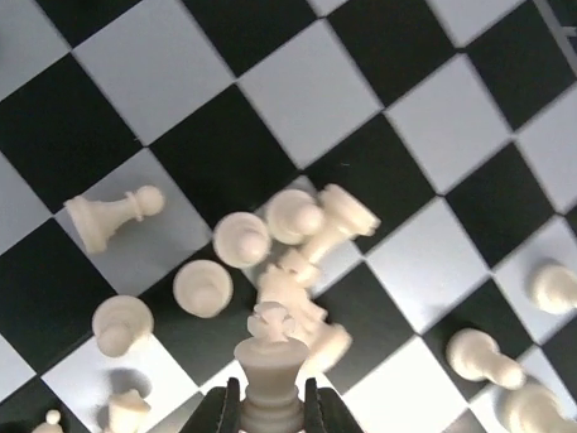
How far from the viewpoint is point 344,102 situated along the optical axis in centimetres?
14.9

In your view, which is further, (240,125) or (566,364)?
(566,364)

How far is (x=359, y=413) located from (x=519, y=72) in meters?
0.119

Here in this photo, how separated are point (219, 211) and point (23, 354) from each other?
0.220ft

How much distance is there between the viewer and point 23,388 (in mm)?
132

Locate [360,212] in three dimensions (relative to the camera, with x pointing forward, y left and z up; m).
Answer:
(0.135, -0.019, 0.001)

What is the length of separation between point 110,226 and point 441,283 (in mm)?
101

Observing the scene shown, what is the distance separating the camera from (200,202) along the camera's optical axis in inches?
5.54

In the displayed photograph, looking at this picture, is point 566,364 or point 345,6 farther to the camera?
point 566,364

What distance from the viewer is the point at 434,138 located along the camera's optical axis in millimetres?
156

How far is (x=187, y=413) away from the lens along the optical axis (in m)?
0.142

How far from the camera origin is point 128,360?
0.138m

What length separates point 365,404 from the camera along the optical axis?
0.154 m

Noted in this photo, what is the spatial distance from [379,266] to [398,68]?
0.060 metres

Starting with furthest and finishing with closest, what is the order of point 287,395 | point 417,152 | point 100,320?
point 417,152 → point 100,320 → point 287,395

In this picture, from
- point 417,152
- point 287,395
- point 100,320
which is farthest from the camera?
point 417,152

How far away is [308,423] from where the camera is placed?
7.4cm

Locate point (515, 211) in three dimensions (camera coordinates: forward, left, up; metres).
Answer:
(0.163, -0.074, 0.002)

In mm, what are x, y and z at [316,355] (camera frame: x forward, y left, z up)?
(133, -7, -38)

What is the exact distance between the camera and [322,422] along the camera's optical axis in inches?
2.87

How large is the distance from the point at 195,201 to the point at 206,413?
75mm

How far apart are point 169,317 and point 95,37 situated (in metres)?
0.079

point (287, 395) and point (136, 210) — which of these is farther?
point (136, 210)
